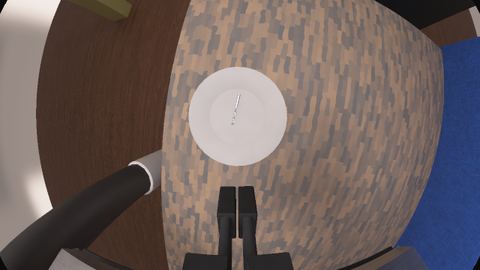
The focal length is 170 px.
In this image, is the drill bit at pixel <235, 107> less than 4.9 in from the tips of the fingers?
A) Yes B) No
B
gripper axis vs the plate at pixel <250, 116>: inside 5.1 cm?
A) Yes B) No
A
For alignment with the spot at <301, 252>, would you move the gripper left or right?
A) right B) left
A
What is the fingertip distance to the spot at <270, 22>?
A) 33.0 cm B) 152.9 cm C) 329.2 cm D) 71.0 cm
A
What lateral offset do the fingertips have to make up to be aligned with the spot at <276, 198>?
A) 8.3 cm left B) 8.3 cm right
B
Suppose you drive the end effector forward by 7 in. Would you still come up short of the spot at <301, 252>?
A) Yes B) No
B
